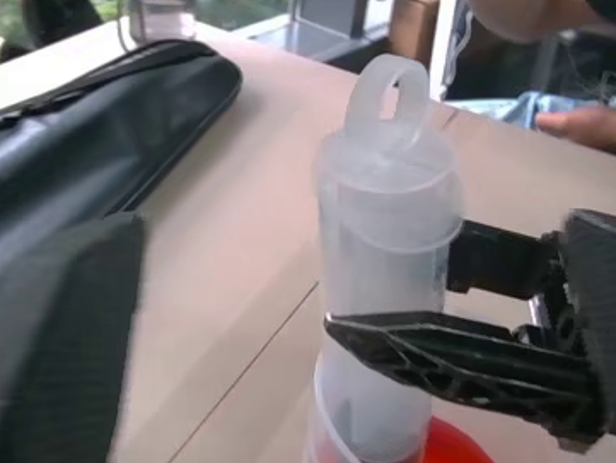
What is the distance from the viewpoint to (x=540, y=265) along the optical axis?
232 mm

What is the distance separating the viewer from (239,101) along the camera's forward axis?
0.555 metres

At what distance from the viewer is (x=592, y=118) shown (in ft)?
2.579

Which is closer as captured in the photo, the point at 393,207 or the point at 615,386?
the point at 615,386

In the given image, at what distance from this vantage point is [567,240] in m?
0.109

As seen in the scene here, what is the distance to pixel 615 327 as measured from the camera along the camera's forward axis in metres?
0.090

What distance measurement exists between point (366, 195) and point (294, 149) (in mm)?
334

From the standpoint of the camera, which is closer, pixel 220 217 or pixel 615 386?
pixel 615 386

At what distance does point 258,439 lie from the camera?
31.6 cm

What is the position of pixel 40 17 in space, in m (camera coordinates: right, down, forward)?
(-0.340, -0.272, 0.847)

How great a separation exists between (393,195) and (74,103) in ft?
1.139

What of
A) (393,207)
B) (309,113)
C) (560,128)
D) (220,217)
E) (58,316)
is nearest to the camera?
(58,316)

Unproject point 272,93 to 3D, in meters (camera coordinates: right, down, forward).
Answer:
(-0.029, -0.118, 0.574)

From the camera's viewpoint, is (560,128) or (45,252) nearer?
(45,252)

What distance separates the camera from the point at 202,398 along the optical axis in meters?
0.330

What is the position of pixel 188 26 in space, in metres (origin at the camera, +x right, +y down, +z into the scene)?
(-0.106, -0.185, 0.603)

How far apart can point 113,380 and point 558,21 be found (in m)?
0.967

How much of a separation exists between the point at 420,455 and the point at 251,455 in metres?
0.093

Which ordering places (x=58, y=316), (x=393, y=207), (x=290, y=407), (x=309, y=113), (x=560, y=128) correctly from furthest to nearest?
(x=560, y=128) > (x=309, y=113) > (x=290, y=407) > (x=393, y=207) > (x=58, y=316)

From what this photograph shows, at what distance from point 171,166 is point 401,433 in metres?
0.275

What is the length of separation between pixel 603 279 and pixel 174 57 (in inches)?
19.10

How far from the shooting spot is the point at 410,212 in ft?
0.591

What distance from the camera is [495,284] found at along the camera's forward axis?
0.796 ft
